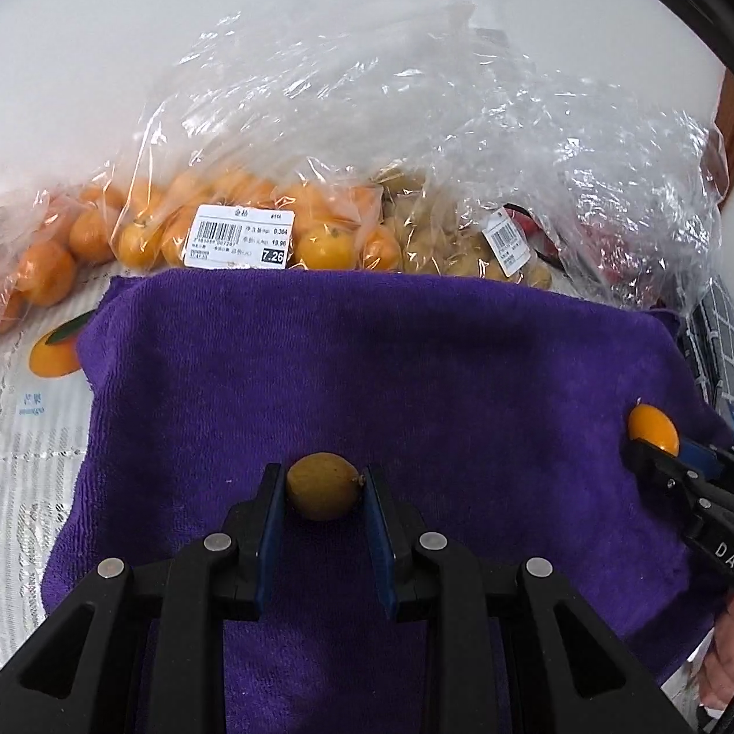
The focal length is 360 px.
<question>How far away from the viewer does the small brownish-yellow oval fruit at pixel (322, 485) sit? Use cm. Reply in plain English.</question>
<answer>The small brownish-yellow oval fruit at pixel (322, 485) appears at a camera distance of 10.8 centimeters.</answer>
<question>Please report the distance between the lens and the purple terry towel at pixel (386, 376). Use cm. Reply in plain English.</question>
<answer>Seen from the camera, the purple terry towel at pixel (386, 376) lies at a depth of 15.2 centimeters.</answer>
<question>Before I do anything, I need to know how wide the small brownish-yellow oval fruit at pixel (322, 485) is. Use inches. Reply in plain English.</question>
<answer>The width of the small brownish-yellow oval fruit at pixel (322, 485) is 1.0 inches.</answer>
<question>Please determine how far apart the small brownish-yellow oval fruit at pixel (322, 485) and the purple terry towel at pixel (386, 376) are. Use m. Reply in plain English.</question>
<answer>As the crow flies, the small brownish-yellow oval fruit at pixel (322, 485) to the purple terry towel at pixel (386, 376) is 0.062 meters.</answer>
